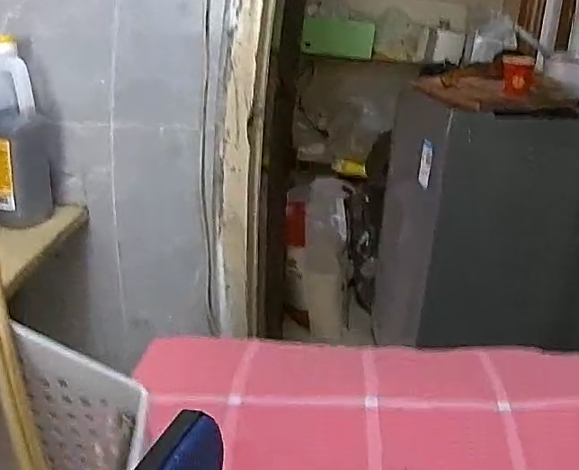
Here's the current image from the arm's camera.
<question>Identify whichever of pixel 318,116 and pixel 541,101 lies farther from the camera. Tell me briefly.</question>
<answer>pixel 318,116</answer>
<question>Not the pixel distance, the real one: how far is pixel 512,53 from pixel 372,251? No need to be exact. Tell me briefly.</question>
<answer>I get 0.8 metres.</answer>
<question>Work out how far pixel 393,242 is from the camera's viewpoint. No need to be exact. Tell me briefly.</question>
<answer>I'd say 1.5 metres.</answer>
<question>Does the camera see pixel 280,91 at a greater distance than pixel 11,12? Reply YES or NO.</question>
<answer>YES</answer>
<question>Is pixel 372,251 out past 0.73 metres from the camera? Reply YES or NO.</question>
<answer>YES</answer>
<question>Pixel 512,53 is how far from the camera? No need to be exact. Tell me briefly.</question>
<answer>Looks like 1.4 metres.</answer>
